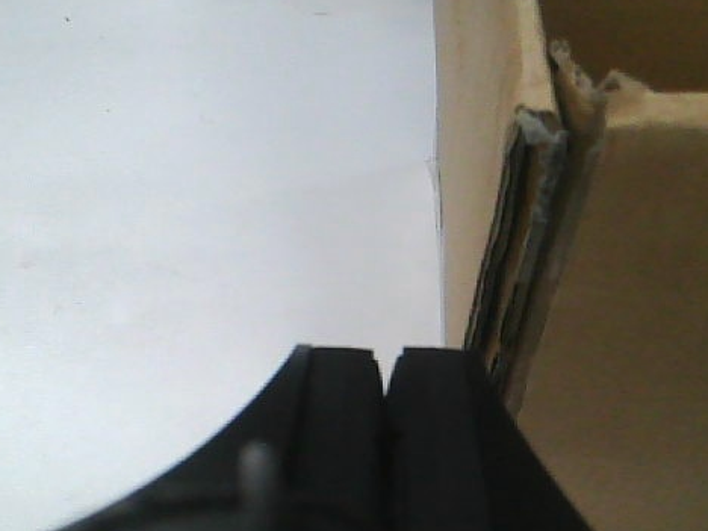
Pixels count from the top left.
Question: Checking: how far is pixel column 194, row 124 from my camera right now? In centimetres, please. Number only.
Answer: 52.0

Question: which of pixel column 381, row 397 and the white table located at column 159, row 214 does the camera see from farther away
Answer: white table located at column 159, row 214

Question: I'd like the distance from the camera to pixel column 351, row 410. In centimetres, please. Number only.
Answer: 9.5

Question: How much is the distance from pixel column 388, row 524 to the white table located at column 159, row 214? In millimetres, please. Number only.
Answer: 412

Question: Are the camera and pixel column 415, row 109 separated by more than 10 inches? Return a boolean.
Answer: True

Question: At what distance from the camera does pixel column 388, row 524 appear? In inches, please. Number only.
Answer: 3.0

